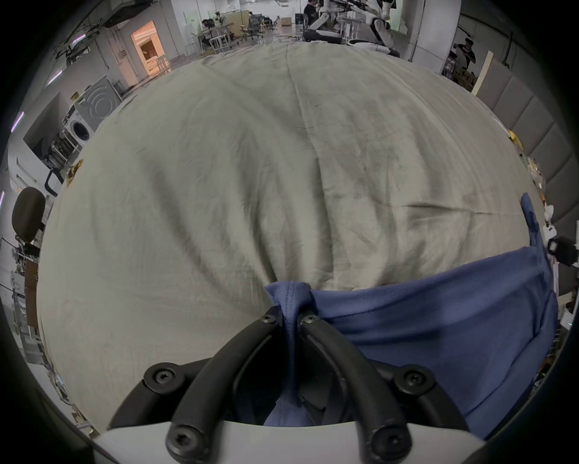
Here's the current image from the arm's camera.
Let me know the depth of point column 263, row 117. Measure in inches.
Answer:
Looks like 5.6 in.
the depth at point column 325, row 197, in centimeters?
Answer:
10.6 cm or so.
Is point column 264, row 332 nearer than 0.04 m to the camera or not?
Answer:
nope
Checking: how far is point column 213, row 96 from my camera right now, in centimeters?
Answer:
Approximately 17.3 cm.
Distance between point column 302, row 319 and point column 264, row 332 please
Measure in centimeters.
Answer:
Straight line: 2.1 cm.
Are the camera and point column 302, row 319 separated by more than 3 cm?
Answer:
yep
